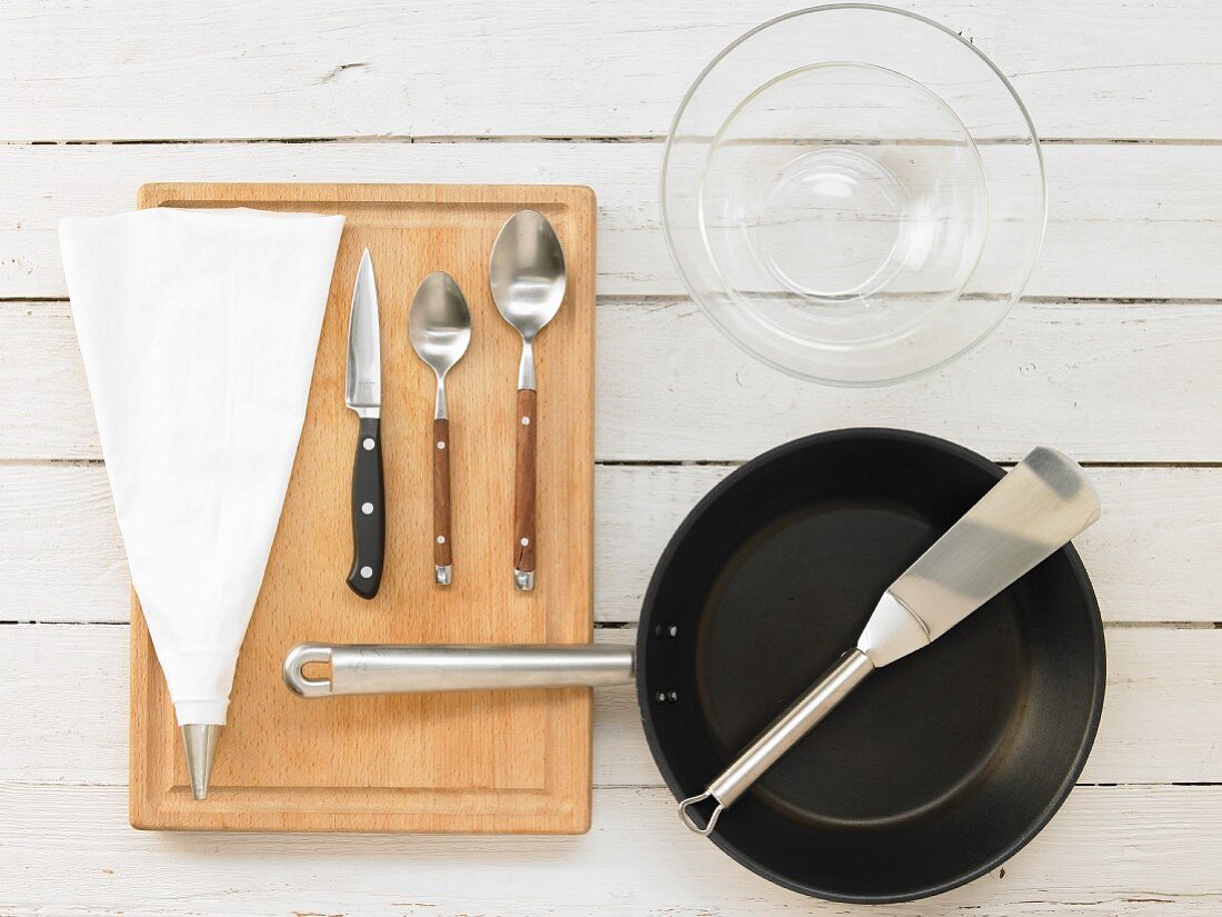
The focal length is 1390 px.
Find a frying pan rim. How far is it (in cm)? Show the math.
Location: (761, 467)
Opposite edges: (695, 508), (1051, 819)
Apparent span = sqrt((1051 - 695)^2 + (819 - 508)^2) = 473 px
Real span ≈ 24.7 cm
Depth = focal length * real span / apparent span = 1390 * 24.7 / 473 = 72.6 cm
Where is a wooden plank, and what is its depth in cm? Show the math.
Location: (410, 599)
Opposite edges: (351, 829), (478, 188)
Apparent span = sqrt((478 - 351)^2 + (829 - 188)^2) = 653 px
Real span ≈ 35.6 cm
Depth = focal length * real span / apparent span = 1390 * 35.6 / 653 = 75.8 cm
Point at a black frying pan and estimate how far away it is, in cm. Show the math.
Location: (780, 631)
Opposite edges: (303, 644), (1098, 705)
Apparent span = sqrt((1098 - 303)^2 + (705 - 644)^2) = 797 px
Real span ≈ 43.9 cm
Depth = focal length * real span / apparent span = 1390 * 43.9 / 797 = 76.6 cm
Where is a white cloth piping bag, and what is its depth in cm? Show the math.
Location: (197, 418)
Opposite edges: (197, 795), (202, 212)
Apparent span = sqrt((202 - 197)^2 + (795 - 212)^2) = 583 px
Real span ≈ 31.4 cm
Depth = focal length * real span / apparent span = 1390 * 31.4 / 583 = 74.9 cm
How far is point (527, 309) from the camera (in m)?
0.755
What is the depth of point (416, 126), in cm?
78.7
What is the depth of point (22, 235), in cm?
79.2
